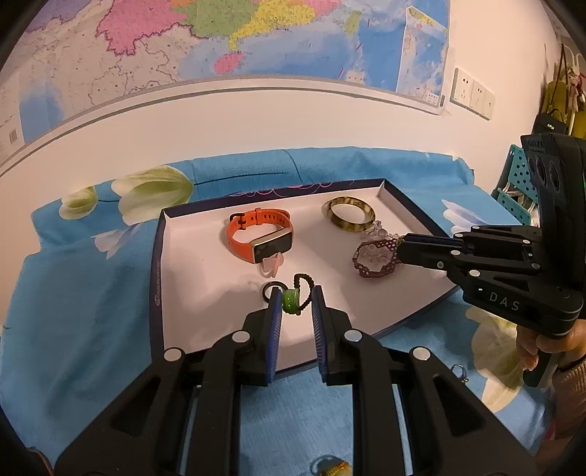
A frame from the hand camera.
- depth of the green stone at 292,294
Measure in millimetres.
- 122 millimeters.
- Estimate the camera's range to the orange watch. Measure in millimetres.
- Roughly 204 millimeters from the viewpoint.
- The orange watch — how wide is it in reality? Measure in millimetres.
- I'd put it at 62 millimeters.
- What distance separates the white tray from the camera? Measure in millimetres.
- It's 178 millimeters away.
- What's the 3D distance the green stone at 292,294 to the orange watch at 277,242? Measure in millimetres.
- Just about 88 millimeters.
